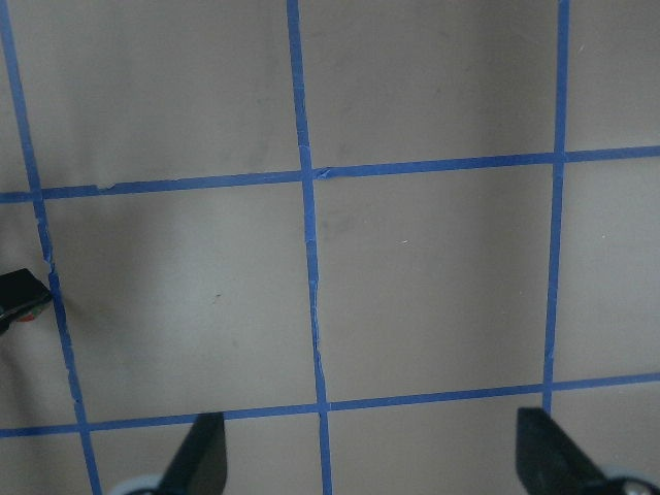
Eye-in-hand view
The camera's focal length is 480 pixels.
the spot at (545,316) camera distance = 484 millimetres
the spot at (108,141) camera range = 421 millimetres
depth at the spot at (305,292) = 464 millimetres
